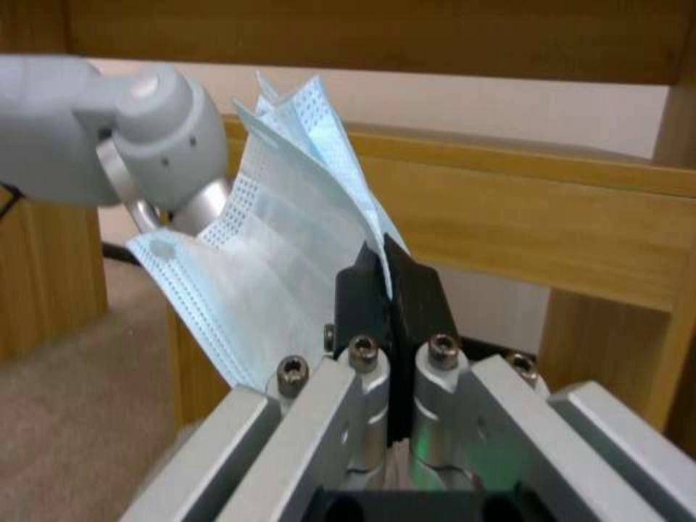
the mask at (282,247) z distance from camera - 16.4 centimeters
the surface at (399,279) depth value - 12.0 centimeters
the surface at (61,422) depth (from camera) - 73.6 centimeters
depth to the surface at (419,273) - 12.3 centimeters
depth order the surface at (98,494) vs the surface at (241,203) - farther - The surface at (98,494)
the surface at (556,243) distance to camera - 30.5 centimeters
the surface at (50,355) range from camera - 90.7 centimeters
